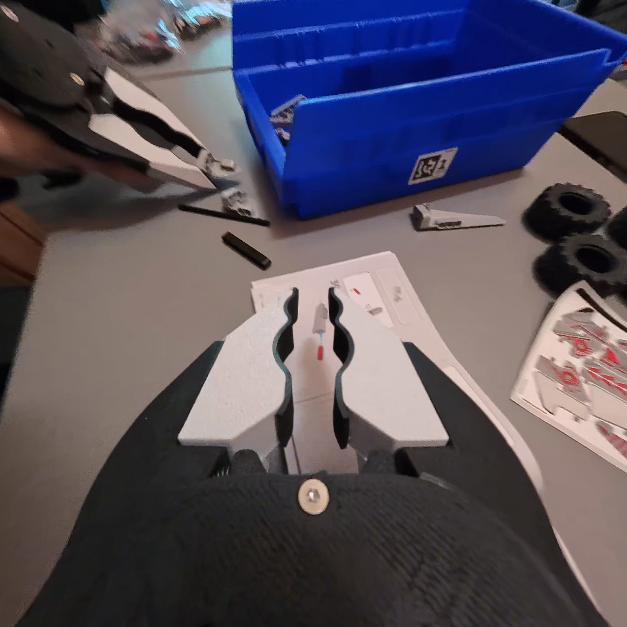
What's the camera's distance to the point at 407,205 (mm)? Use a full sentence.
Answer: The distance between the lens and the point at 407,205 is 266 mm.
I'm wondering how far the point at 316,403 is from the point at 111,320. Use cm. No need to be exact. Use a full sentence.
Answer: Measured point to point, the point at 111,320 and the point at 316,403 are 17 cm apart.
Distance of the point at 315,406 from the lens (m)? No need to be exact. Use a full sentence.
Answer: Measured from the camera, the point at 315,406 is 0.17 m away.
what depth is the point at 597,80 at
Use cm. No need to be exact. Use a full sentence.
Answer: The depth of the point at 597,80 is 22 cm.
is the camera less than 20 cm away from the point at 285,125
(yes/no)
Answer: no
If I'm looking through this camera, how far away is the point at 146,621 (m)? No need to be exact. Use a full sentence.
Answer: The z-distance from the camera to the point at 146,621 is 0.04 m.
